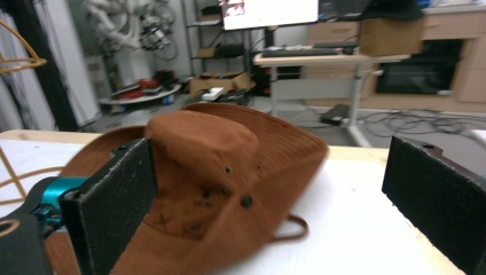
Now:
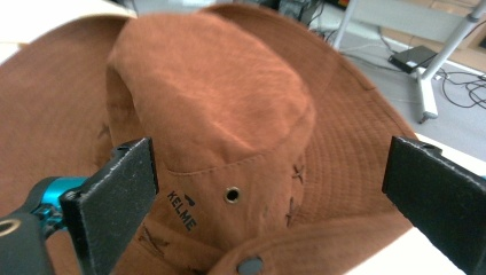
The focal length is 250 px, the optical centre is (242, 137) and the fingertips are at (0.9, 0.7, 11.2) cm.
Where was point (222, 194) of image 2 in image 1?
[223, 171]
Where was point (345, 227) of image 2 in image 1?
[284, 171]
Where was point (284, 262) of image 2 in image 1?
[262, 196]
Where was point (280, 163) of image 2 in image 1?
[245, 154]
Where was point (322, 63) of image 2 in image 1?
[257, 122]
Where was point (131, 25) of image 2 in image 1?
[154, 120]
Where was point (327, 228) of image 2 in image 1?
[277, 174]
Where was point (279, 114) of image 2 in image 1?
[237, 137]
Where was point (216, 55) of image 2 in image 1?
[196, 125]
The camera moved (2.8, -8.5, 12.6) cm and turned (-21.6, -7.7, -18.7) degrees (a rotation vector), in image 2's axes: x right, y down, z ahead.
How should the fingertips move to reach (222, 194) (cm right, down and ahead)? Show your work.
Same point in image 1: (223, 171)
Lens distortion: small
Without the rotation = (223, 171) rotated by (21.6, 7.7, 18.7) degrees = (262, 74)
Disparity in y = 74 - 194 = -120 px
Pixels from centre = 74 - 137 = -63 px
Depth = (focal length * move down - pixels from centre * move ahead) / disparity = (250 * (-8.5) - (-63) * 12.6) / (-120) = (-2125 - (-793.8)) / (-120) = -1331.2 / (-120) = 11.1 cm
Right of the camera = (x - centre x) * depth / focal length = (222 - 242) * 11.1 / 250 = -0.9 cm
Down from the camera = (y - centre y) * depth / focal length = (194 - 137) * 11.1 / 250 = 2.5 cm
From the fingertips = (right, down, depth) - fingertips = (-0.9, 2.5, 11.1) - (0.9, 0.7, 11.2) = (-1.8, 1.8, -0.1) cm
If I closed now, would that point be between the fingertips? maybe
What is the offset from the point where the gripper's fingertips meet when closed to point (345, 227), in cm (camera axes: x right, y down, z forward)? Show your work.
Same point in image 1: (284, 171)
Lens distortion: small
Without the rotation = (284, 171) rotated by (21.6, 7.7, 18.7) degrees = (322, 95)
Disparity in y = 95 - 227 = -132 px
Pixels from centre = 95 - 137 = -42 px
Depth = (focal length * move down - pixels from centre * move ahead) / disparity = (250 * (-8.5) - (-42) * 12.6) / (-132) = (-2125 - (-529.2)) / (-132) = -1595.8 / (-132) = 12.1 cm
Right of the camera = (x - centre x) * depth / focal length = (345 - 242) * 12.1 / 250 = 5.0 cm
Down from the camera = (y - centre y) * depth / focal length = (227 - 137) * 12.1 / 250 = 4.4 cm
From the fingertips = (right, down, depth) - fingertips = (5.0, 4.4, 12.1) - (0.9, 0.7, 11.2) = (4.1, 3.7, 0.9) cm
If I closed now, would that point be between the fingertips? no
